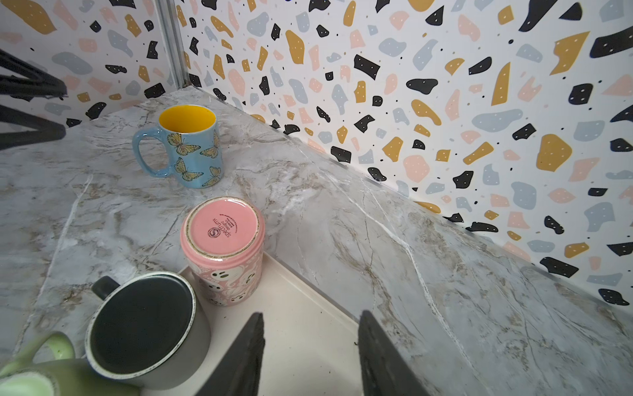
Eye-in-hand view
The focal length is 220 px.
Which of the pink mug near <223, 247> and the blue butterfly mug near <191, 151> is the closer one to the gripper's fingertips?
A) the pink mug B) the blue butterfly mug
A) the pink mug
If you use the cream tray near <308, 309> as a reference, is the blue butterfly mug near <191, 151> on the left or the right in the photo?
A) right B) left
B) left
Which way, up or down in the image, would the cream tray near <308, 309> have to slide to end up at the blue butterfly mug near <191, 151>?
A) down B) up
B) up
